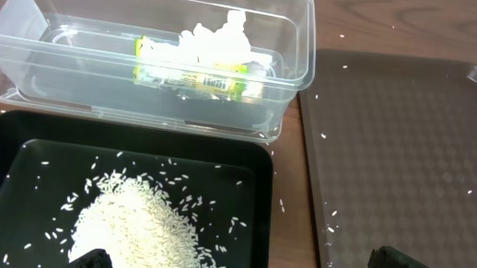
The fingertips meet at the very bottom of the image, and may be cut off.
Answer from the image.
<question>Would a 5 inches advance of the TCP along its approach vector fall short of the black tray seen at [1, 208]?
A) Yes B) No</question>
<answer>A) Yes</answer>
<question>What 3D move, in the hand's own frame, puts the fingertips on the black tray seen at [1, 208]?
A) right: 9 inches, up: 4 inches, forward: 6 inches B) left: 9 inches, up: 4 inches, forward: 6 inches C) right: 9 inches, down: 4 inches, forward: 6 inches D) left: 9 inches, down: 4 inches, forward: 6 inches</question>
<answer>D) left: 9 inches, down: 4 inches, forward: 6 inches</answer>
